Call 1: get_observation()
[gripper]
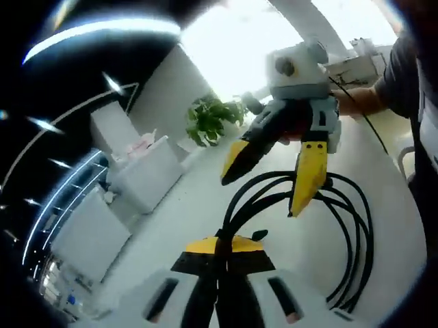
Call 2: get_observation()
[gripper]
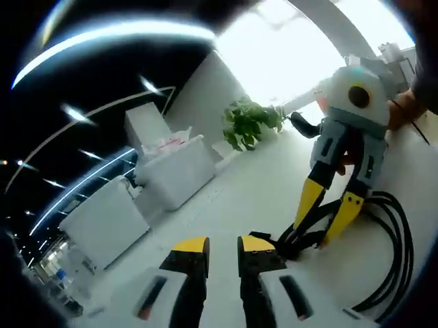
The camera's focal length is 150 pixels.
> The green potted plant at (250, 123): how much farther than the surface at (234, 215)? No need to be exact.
51 cm
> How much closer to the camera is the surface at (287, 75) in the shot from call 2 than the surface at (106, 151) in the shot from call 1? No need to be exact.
45 cm
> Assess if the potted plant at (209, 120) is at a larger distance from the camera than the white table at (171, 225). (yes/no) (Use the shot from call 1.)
yes
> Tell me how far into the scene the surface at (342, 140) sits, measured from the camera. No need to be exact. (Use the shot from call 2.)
11 cm
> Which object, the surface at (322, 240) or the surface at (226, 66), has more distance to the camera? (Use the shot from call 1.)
the surface at (226, 66)
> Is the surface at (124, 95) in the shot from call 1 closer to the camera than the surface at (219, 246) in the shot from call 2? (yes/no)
no
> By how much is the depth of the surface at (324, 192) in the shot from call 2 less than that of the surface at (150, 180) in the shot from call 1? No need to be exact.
52 cm
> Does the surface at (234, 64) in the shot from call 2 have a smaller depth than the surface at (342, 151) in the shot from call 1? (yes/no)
no
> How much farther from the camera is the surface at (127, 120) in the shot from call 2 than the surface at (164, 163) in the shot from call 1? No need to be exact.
171 cm
